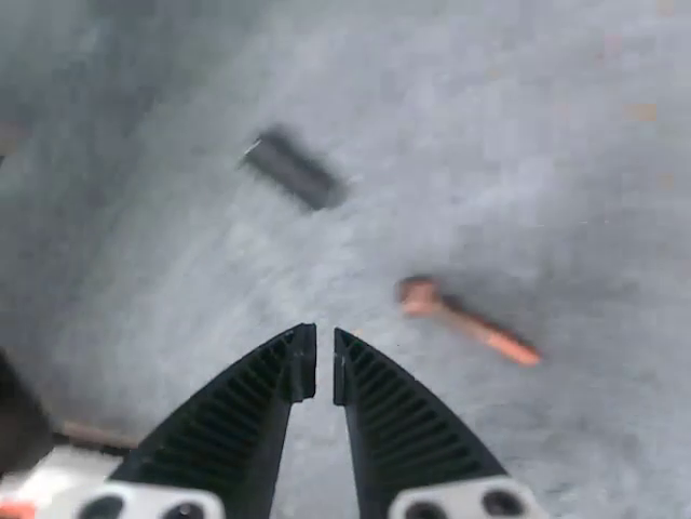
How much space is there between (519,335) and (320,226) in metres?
0.107

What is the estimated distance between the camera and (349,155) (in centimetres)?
19.5

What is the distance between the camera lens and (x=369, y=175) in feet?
0.651

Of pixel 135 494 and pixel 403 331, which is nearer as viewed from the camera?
pixel 135 494

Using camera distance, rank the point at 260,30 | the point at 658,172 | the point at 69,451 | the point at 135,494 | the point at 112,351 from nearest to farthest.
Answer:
the point at 135,494
the point at 260,30
the point at 658,172
the point at 112,351
the point at 69,451

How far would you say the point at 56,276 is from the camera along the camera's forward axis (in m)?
0.214

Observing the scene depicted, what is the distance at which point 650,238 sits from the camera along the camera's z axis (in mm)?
211

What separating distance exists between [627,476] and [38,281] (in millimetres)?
311

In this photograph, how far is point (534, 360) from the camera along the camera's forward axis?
234mm

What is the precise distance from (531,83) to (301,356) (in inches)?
5.49

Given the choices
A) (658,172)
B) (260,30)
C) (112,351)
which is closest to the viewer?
(260,30)

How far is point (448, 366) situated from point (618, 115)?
5.12 inches

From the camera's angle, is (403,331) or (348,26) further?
(403,331)

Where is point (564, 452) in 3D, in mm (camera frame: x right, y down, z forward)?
(110, 101, 258)

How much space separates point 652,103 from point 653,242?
0.059m

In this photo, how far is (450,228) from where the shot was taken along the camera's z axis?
20.8 centimetres

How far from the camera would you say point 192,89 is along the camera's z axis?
7.28 inches

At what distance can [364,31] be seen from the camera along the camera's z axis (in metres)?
0.179

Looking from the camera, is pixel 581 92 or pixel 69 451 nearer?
pixel 581 92

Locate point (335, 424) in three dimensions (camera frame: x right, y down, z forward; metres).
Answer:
(-0.011, 0.084, 0.249)

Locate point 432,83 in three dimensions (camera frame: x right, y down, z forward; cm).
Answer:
(2.9, -6.7, 18.6)

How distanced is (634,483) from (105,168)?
308 mm

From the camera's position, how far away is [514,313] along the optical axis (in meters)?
0.224
